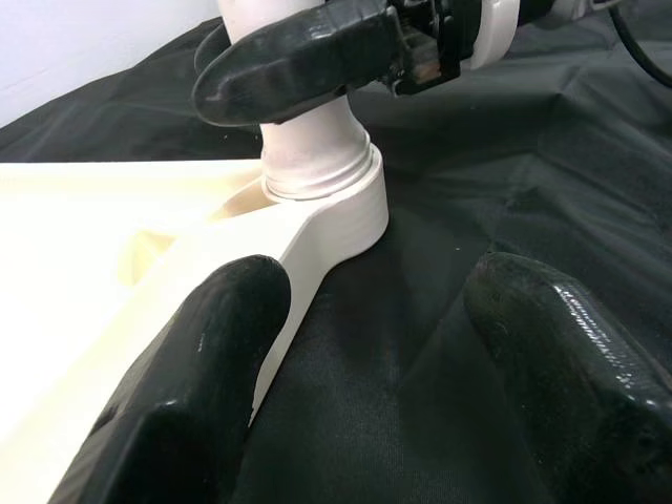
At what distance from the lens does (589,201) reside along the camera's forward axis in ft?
0.658

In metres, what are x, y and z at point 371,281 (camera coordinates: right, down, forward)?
(0.013, 0.014, 0.193)

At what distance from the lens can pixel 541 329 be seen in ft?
0.229

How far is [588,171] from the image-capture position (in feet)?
0.711

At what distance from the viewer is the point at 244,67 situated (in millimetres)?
123

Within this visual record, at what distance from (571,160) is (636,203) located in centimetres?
4.4

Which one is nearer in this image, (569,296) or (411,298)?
(569,296)

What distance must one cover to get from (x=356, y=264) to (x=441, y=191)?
66mm

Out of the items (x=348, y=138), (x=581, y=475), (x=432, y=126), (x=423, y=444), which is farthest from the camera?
(x=432, y=126)

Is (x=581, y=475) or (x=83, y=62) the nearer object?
(x=581, y=475)

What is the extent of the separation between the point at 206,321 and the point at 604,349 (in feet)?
0.199

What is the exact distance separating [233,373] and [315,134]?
12.1cm

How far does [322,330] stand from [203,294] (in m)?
0.106

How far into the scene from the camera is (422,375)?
15.0cm

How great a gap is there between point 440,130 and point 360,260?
12.4 cm

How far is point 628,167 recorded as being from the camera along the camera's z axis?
8.35 inches

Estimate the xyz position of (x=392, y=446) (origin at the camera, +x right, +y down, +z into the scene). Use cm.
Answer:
(1.6, 6.2, 13.5)

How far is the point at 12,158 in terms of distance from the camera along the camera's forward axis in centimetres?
40.9

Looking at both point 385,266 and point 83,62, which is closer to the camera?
point 385,266

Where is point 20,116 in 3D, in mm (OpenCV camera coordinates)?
(-337, -141, 443)

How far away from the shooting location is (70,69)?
472mm

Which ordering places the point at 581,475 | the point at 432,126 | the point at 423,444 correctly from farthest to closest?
the point at 432,126 > the point at 423,444 > the point at 581,475

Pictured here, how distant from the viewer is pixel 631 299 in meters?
0.156
